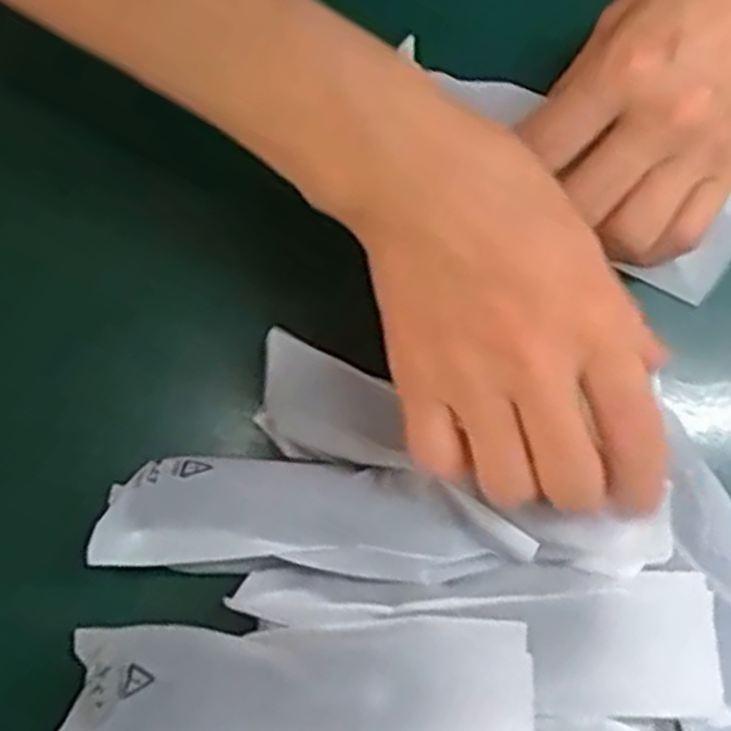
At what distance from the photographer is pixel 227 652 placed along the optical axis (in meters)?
0.317

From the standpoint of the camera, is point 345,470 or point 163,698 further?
point 345,470

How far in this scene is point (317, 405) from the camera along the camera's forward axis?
350mm

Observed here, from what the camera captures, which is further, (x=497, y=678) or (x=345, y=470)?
(x=345, y=470)

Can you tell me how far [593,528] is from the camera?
327mm

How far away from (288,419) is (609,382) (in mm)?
118

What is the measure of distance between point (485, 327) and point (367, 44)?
0.093 m

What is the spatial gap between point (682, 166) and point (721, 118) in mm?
20

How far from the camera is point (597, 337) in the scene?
11.42 inches

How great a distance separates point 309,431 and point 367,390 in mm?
26

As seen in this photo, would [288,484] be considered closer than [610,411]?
No

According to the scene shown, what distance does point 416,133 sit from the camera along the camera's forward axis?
0.957 ft

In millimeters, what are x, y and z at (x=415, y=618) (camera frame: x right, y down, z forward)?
(16, 82, 319)

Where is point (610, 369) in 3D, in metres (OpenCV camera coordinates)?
(0.074, 0.001, 0.291)

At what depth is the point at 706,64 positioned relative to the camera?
1.040ft

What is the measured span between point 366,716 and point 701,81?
230mm

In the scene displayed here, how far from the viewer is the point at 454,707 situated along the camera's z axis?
30.4cm

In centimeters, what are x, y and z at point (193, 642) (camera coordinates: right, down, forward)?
(-5.7, 9.1, 32.4)

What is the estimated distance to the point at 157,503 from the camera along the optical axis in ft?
1.095

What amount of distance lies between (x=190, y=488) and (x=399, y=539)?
0.242 feet

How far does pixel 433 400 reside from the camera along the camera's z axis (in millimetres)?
297
